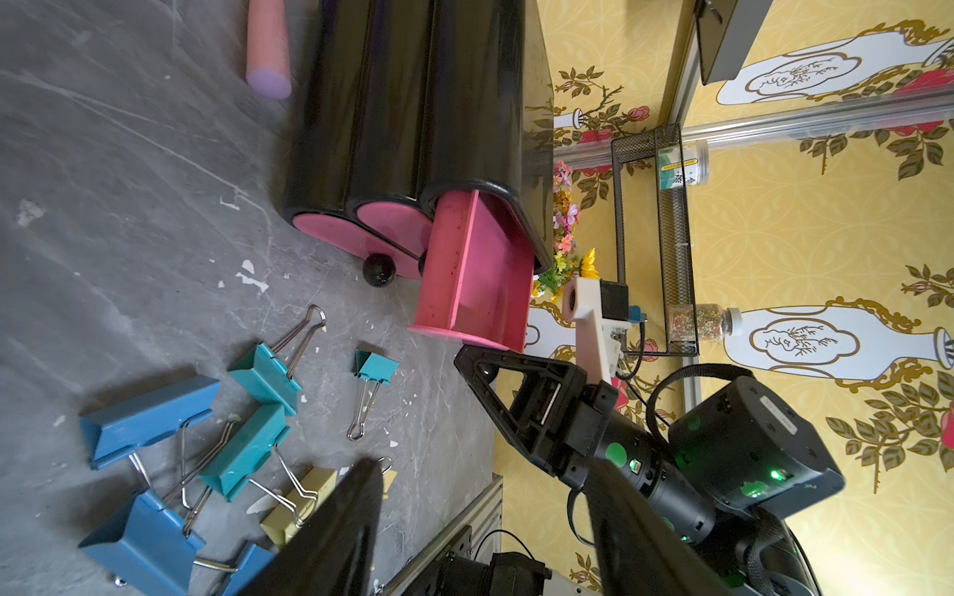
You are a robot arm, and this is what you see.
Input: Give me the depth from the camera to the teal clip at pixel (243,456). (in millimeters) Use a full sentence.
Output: From the lens, the teal clip at pixel (243,456) is about 204 mm away.
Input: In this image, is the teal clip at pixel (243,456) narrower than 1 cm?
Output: no
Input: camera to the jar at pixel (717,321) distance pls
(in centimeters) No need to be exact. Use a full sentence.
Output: The camera sees the jar at pixel (717,321) at a depth of 58 cm.
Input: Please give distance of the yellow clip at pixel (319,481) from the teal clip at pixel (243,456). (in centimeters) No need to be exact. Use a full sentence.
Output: From the yellow clip at pixel (319,481) to the teal clip at pixel (243,456) it is 8 cm.
